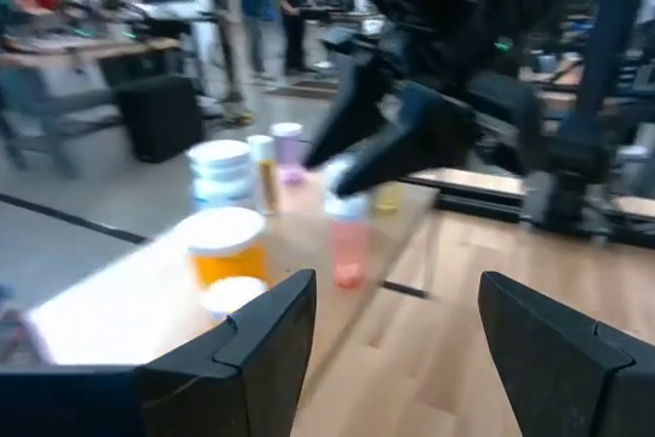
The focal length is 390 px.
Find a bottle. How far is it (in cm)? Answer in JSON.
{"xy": [220, 159], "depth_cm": 27.9}
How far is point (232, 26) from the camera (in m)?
4.69
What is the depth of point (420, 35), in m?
0.24
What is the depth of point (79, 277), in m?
1.92
